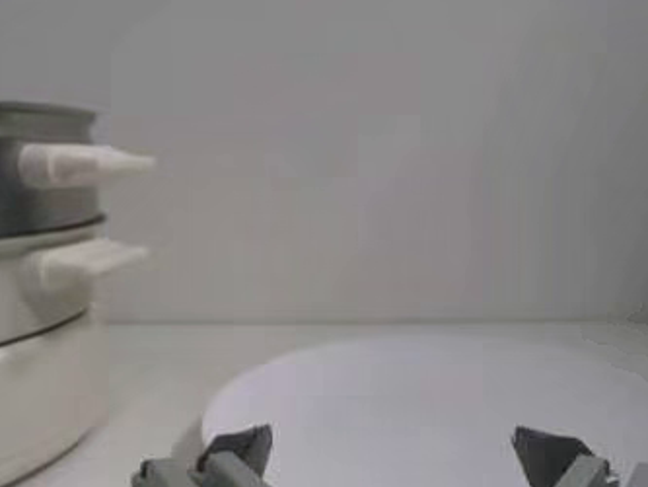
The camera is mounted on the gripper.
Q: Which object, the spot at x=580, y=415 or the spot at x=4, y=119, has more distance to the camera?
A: spot at x=580, y=415
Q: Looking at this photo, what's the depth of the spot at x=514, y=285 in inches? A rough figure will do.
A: 29
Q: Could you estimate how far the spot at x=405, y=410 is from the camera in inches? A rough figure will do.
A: 19
